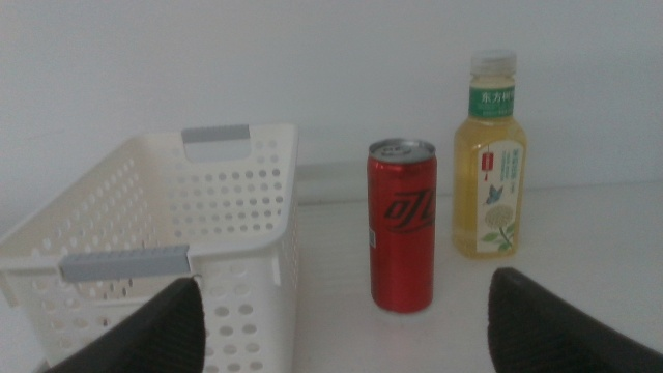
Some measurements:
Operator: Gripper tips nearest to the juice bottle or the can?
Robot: The can.
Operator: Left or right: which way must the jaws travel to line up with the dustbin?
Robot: Left.
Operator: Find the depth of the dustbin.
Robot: About 20.9 in.
